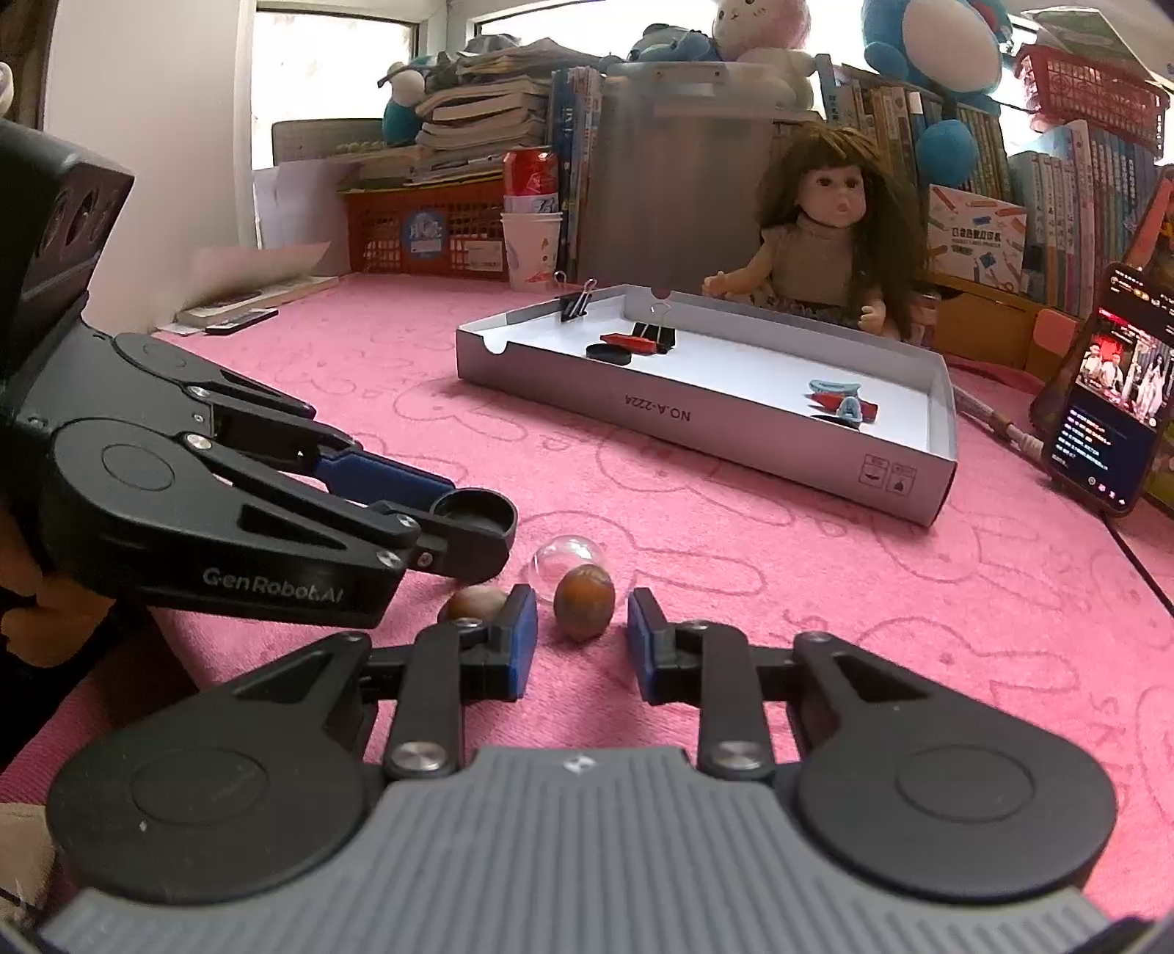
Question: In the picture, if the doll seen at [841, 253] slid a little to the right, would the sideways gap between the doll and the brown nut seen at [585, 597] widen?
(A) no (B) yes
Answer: (B)

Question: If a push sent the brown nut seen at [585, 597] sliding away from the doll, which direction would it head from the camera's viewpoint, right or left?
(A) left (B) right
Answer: (A)

